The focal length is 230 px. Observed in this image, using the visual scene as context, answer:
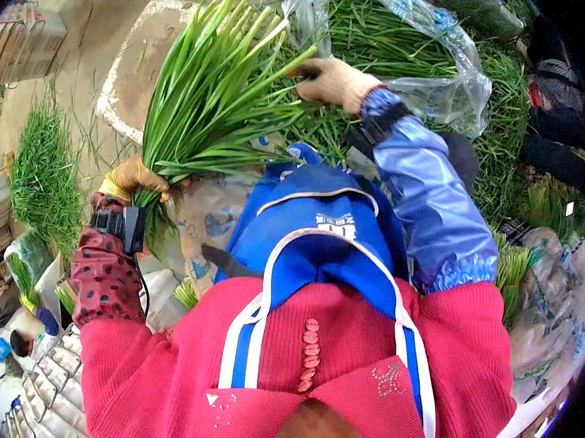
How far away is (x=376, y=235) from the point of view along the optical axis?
29.7cm

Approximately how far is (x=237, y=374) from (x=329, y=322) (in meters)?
0.093

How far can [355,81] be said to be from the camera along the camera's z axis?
0.815ft

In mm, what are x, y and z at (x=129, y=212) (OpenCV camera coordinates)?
(-234, -11, 262)

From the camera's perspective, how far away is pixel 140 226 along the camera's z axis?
0.891 feet

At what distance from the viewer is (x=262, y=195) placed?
0.356m

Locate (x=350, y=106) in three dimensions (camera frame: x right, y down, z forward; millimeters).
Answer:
(79, -147, 261)

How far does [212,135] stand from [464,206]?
1.093 ft

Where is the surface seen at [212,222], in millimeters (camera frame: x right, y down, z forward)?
(-128, 5, 343)

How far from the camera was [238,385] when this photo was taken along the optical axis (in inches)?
4.50

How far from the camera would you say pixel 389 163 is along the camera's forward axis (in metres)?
0.252

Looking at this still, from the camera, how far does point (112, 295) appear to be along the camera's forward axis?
194 mm

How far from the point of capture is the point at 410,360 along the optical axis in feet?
0.400

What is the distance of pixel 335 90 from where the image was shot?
26.6cm
